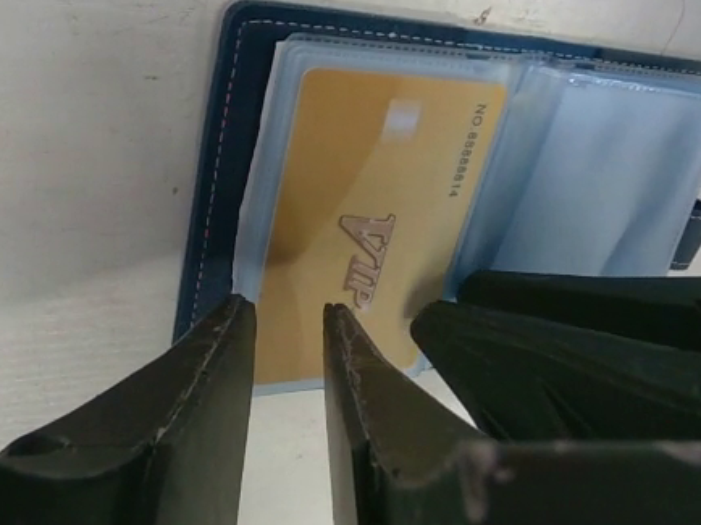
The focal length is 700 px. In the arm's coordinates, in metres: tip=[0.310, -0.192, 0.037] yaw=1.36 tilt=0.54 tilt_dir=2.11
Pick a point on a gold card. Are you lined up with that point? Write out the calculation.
Gold card: at (391, 136)
Going straight down, the gripper lands at: (253, 266)
Gap right in the image ≈ 0.034 m
Gap up in the image ≈ 0.028 m
Image right, in the arm's axes = (cos(yaw), sin(yaw)) = (cos(1.36), sin(1.36)) = (0.209, 0.978)
Image up, in the arm's axes = (-sin(yaw), cos(yaw)) = (-0.978, 0.209)
Move = gap right × image right + gap up × image up = 0.034 × (0.209, 0.978) + 0.028 × (-0.978, 0.209) = (-0.020, 0.039) m
New position = tip + move = (0.310, -0.192) + (-0.020, 0.039) = (0.290, -0.153) m
Length of the move = √((-0.020)² + 0.039²) = 0.044 m
Lined up (within 0.02 m)? 0.044 ≥ 0.02, so no
